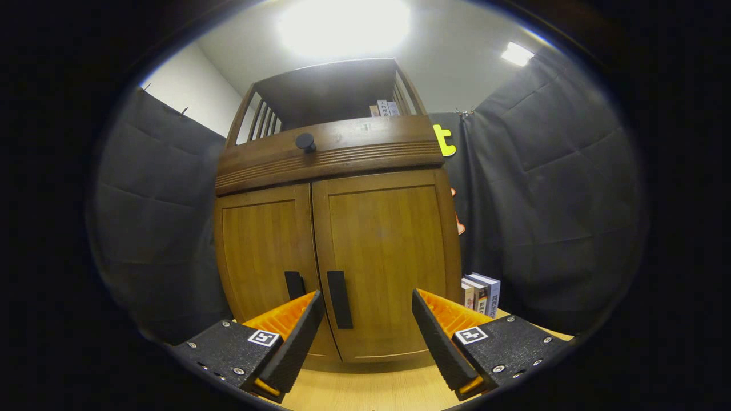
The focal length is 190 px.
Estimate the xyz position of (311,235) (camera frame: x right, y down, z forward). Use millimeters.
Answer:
(-119, 62, 379)

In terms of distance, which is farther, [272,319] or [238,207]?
[238,207]

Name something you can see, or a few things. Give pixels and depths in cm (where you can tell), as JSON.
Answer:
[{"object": "round knob", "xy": [305, 141], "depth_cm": 35.8}, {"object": "cabinet", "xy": [337, 251]}]

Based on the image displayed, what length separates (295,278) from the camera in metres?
0.343

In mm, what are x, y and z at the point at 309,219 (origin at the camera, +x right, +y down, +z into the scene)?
(-123, 23, 384)

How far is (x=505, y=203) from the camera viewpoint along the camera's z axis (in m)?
0.662

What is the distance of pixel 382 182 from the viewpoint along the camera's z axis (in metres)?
0.379

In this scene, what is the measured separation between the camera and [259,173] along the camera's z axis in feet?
1.296

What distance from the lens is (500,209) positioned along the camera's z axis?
691 mm

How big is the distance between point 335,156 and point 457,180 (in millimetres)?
718

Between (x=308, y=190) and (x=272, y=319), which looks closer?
(x=272, y=319)

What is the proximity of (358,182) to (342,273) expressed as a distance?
21.3 centimetres

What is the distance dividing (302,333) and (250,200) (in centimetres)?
42.1

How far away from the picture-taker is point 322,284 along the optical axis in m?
0.355

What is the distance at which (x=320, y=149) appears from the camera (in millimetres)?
393

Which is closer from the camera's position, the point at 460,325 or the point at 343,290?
the point at 460,325

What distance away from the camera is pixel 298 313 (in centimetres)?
10.7

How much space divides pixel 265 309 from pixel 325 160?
1.489 ft
